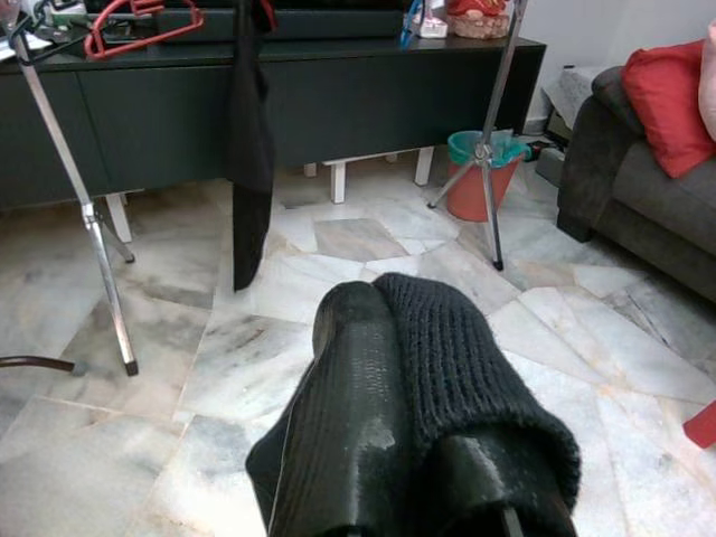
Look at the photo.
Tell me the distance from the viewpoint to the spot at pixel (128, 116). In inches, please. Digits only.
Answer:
41.6
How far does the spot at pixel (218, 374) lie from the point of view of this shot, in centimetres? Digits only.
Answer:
100.2
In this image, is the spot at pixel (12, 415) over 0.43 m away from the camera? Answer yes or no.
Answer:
Yes.
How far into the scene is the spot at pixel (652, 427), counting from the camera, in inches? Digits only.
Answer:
37.3
